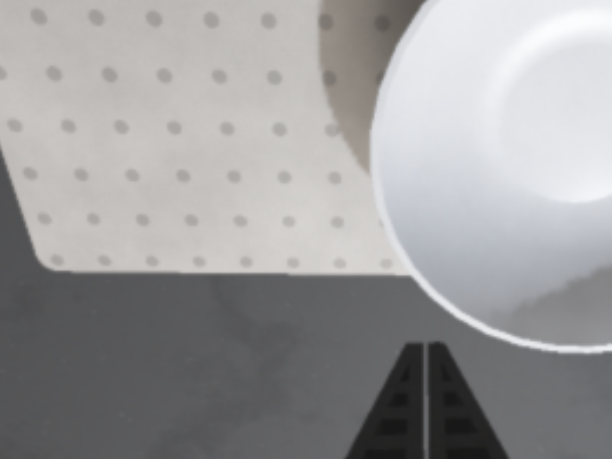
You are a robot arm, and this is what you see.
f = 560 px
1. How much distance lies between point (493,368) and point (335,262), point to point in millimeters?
106 mm
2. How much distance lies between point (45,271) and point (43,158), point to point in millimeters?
63 mm
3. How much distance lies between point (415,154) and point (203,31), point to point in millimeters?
98 mm
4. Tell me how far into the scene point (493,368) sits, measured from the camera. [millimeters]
292 mm
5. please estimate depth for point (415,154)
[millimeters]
217 mm
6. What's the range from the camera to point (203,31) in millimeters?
234 mm
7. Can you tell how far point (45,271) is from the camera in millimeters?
311 mm
